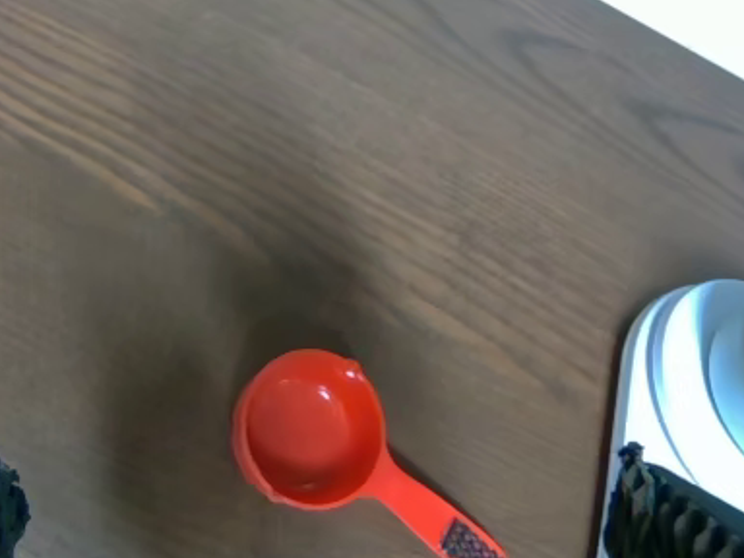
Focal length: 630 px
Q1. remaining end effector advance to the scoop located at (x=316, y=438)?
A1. 5.9 inches.

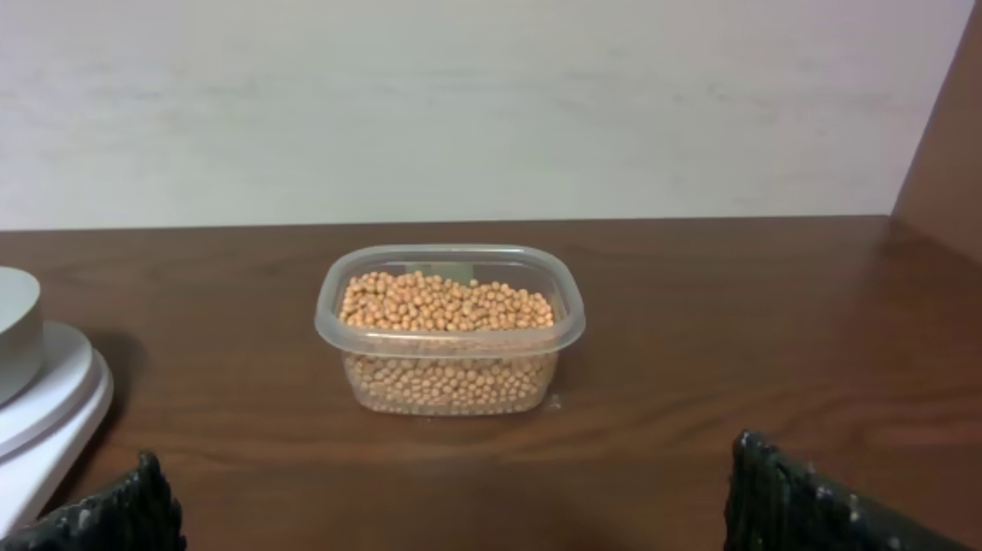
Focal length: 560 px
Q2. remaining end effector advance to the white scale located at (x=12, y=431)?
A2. 6.5 inches.

